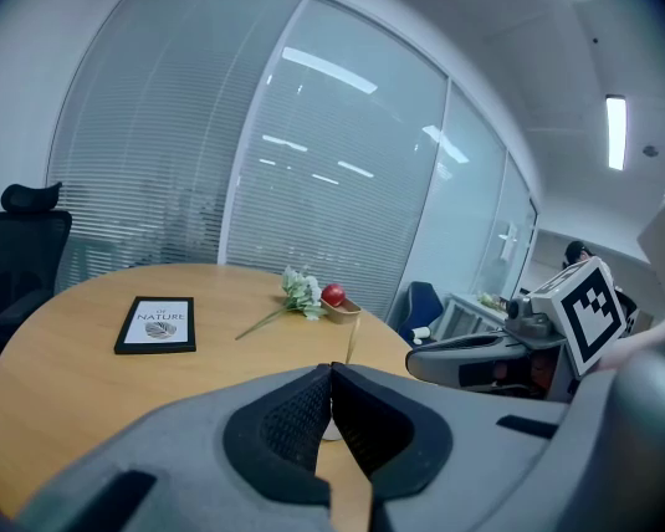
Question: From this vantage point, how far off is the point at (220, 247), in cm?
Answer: 75.2

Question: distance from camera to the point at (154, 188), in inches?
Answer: 23.0

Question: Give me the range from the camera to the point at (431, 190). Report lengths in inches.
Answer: 43.4

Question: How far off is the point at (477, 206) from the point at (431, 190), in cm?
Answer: 62.4

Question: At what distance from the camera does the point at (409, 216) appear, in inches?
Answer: 43.4

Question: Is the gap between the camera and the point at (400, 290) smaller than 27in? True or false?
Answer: False

